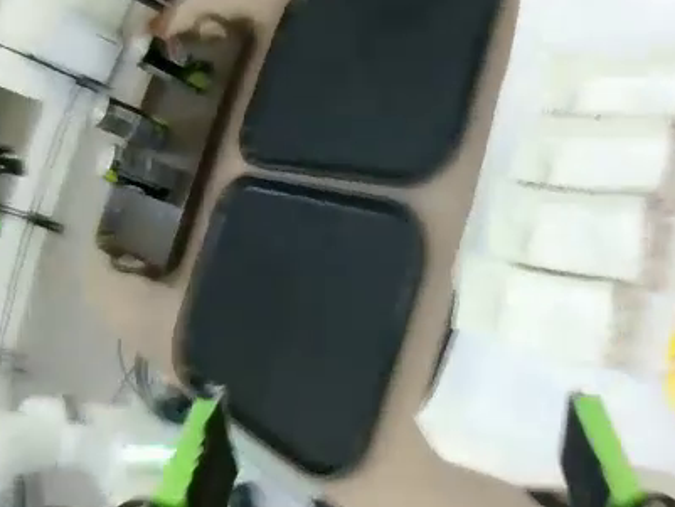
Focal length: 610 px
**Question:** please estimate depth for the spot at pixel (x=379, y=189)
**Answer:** 57.1 cm

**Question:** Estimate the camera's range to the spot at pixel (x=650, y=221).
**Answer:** 33.2 cm

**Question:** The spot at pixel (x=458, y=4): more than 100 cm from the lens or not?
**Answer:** no

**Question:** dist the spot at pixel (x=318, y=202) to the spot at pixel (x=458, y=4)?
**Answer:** 24.5 cm

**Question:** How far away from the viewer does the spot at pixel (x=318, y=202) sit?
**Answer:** 62.4 cm

